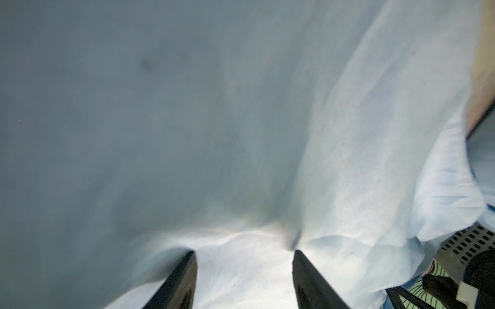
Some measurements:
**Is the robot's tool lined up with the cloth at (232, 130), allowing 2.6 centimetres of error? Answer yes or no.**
No.

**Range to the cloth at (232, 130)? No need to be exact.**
7 centimetres.

